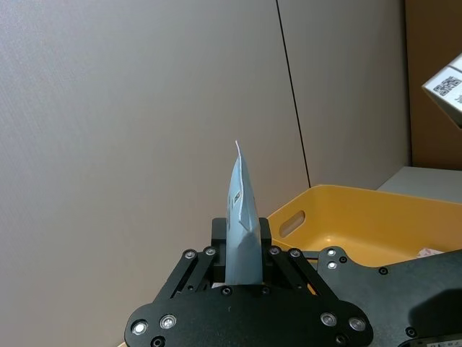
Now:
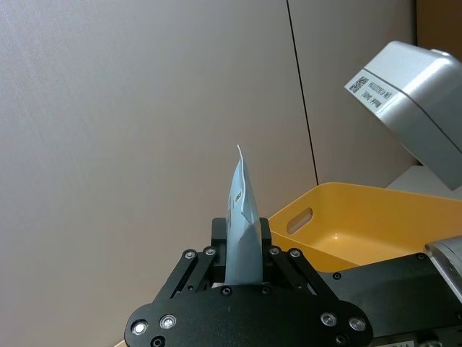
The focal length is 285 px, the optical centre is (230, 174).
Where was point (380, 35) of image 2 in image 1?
[371, 36]
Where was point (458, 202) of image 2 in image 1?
[450, 204]
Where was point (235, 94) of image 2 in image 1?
[225, 95]
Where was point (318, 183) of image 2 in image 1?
[310, 186]
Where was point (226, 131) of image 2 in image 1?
[215, 133]
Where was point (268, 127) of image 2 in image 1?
[259, 129]
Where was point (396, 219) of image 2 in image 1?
[389, 221]
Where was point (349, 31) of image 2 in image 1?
[339, 32]
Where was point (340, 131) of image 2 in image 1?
[332, 132]
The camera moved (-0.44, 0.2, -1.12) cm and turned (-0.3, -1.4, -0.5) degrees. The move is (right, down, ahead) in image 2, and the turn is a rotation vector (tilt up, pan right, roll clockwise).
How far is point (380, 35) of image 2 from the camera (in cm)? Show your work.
In image 1: (371, 36)
Lens distortion: small
With the camera's turn undone = (371, 36) rotated by (0.3, 1.4, 0.5) degrees = (381, 34)
Parallax in x = 381 - 380 = 1 px, too small to triangulate
Estimated depth ≈ 65.5 cm
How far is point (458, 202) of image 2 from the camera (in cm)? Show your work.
In image 1: (450, 204)
Lens distortion: small
With the camera's turn undone = (450, 204) rotated by (0.3, 1.4, 0.5) degrees = (461, 205)
Parallax in x = 461 - 458 = 3 px, too small to triangulate
Estimated depth ≈ 42.5 cm
